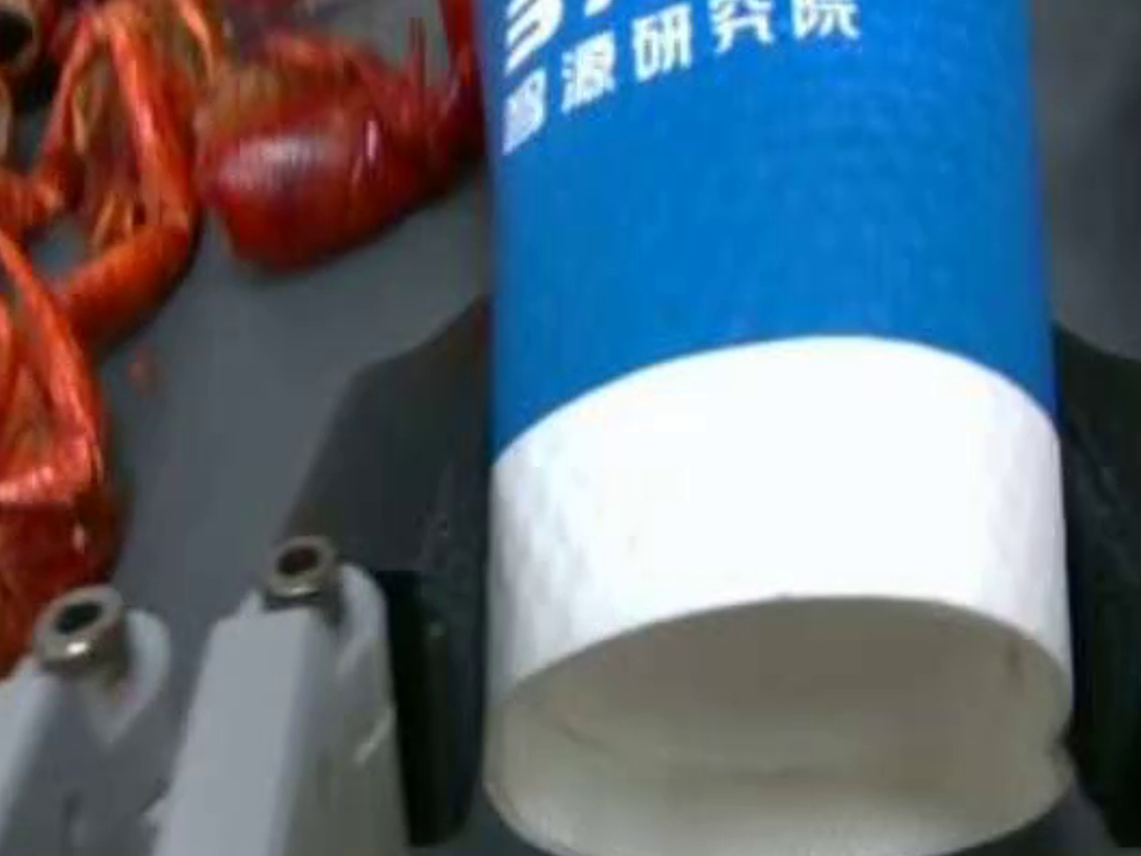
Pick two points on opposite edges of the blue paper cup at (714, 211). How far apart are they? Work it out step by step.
Real span ≈ 5.1 cm
Endpoints: (496, 215), (1039, 206)
Span in the image = √((1039 - 496)² + (215 - 206)²) = 543 px
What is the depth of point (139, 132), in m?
0.21
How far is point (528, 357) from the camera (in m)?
0.09
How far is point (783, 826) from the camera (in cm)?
10.8
